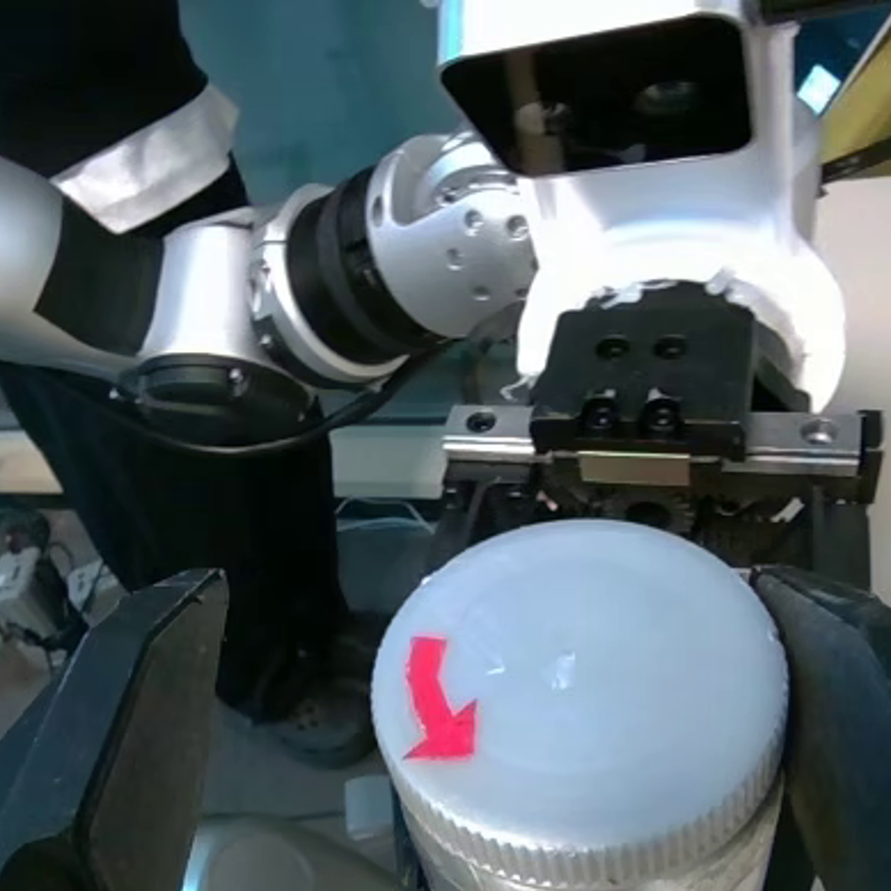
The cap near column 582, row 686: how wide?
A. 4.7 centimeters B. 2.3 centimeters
A
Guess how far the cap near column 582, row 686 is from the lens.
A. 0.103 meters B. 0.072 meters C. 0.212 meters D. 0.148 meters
A
